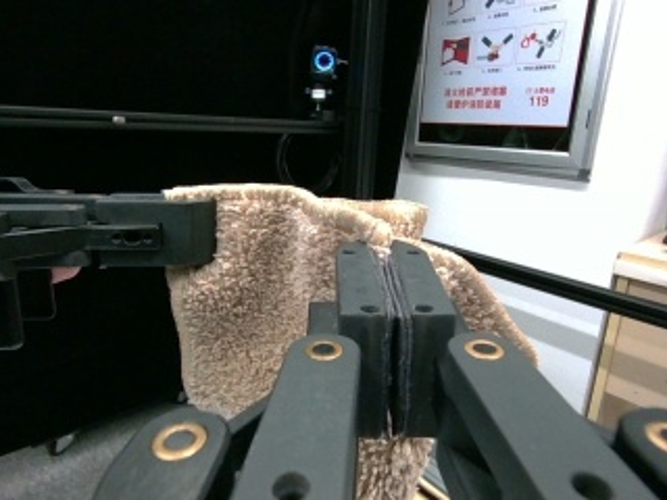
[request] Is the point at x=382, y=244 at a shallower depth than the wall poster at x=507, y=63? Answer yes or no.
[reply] Yes
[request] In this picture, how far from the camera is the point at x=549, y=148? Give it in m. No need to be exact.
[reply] Around 1.2 m
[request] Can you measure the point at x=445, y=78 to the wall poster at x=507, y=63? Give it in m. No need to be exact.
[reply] Around 0.2 m
